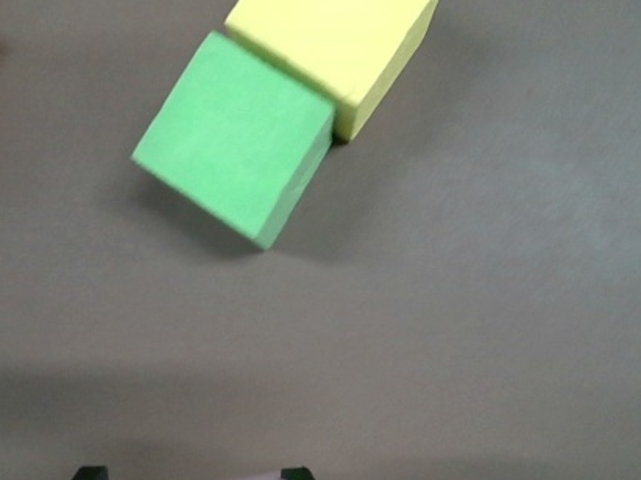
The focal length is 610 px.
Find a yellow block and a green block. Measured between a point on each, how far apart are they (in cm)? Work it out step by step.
Yellow block: pixel (337, 7), depth ≈ 23.1 cm
Green block: pixel (237, 139), depth ≈ 23.4 cm
Offset in the image plane ≈ 6.4 cm
Depth offset = 23.4 − 23.1 = 0.3 cm
Straight-line distance = √(offset in the image plane² + depth offset²) = √(6.4² + 0.3²) = 6.4 cm
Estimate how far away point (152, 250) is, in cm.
29.7
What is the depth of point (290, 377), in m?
0.284
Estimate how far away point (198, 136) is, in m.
0.236
